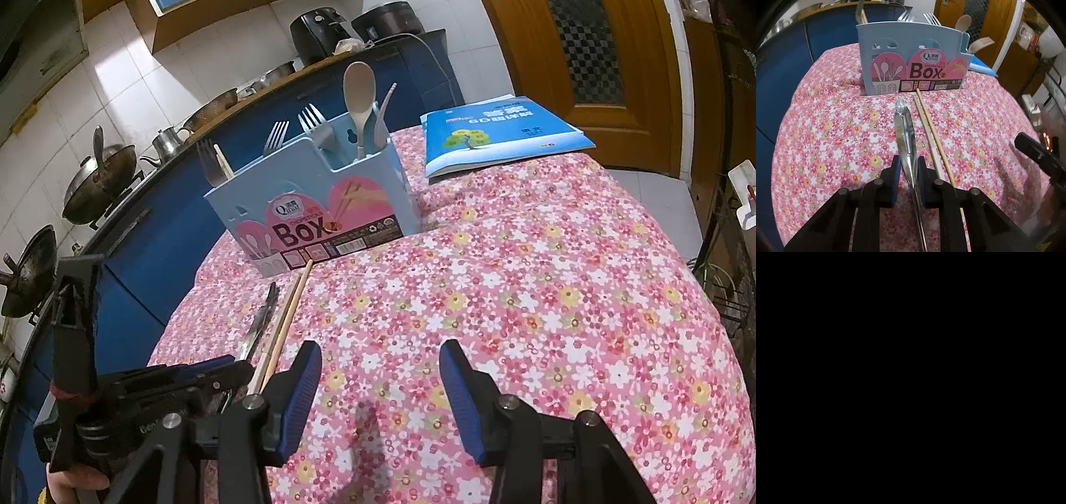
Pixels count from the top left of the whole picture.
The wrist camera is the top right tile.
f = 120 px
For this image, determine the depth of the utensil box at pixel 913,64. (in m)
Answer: about 0.149 m
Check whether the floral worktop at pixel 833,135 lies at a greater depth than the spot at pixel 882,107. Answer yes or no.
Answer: no
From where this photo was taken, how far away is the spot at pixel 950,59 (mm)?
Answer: about 154 mm
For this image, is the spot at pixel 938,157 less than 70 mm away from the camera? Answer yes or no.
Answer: no
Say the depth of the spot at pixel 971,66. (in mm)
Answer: about 271 mm
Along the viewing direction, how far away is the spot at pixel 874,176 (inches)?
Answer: about 4.4 in
